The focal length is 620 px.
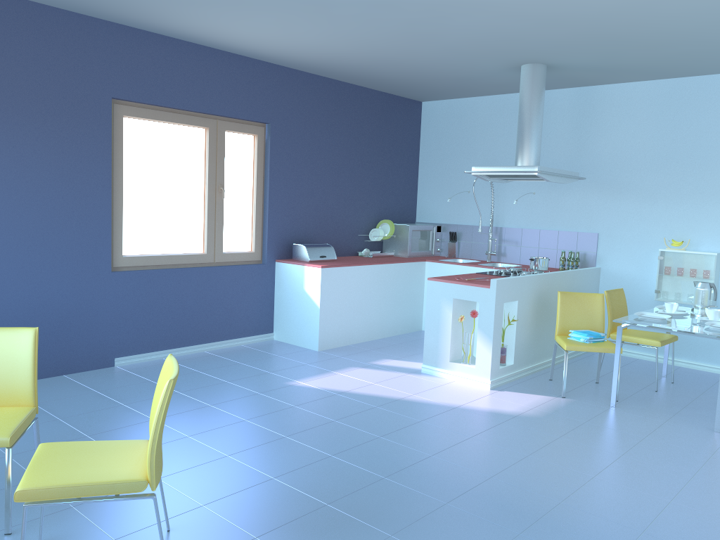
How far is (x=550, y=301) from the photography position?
516cm

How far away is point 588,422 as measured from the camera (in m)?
3.90

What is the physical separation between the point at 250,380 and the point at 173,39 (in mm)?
2652

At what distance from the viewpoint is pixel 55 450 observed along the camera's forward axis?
220 centimetres

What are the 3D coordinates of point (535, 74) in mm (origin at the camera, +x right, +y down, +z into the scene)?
(1436, -1603, 5104)

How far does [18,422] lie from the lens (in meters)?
2.45

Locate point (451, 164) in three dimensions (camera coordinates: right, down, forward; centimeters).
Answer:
(102, -118, 696)

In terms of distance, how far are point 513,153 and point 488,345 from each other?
2695 millimetres

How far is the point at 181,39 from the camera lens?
483 centimetres

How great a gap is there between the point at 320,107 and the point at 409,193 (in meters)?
1.66

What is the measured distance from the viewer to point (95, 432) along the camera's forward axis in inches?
133

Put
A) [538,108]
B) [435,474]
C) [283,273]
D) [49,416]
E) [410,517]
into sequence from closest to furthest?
[410,517]
[435,474]
[49,416]
[538,108]
[283,273]

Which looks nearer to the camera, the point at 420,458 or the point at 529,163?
the point at 420,458

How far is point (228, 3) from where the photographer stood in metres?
3.89

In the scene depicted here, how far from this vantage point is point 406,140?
704 centimetres

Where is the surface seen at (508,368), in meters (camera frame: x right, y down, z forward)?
(1.12, 0.75, 4.72)

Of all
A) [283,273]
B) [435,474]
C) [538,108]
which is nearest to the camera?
[435,474]

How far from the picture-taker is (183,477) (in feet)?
9.47

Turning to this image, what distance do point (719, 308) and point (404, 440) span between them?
3.38m

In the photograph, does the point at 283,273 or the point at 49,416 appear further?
the point at 283,273

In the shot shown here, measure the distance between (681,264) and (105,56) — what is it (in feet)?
15.9

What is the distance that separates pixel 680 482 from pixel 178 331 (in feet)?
12.1

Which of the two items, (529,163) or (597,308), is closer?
(597,308)
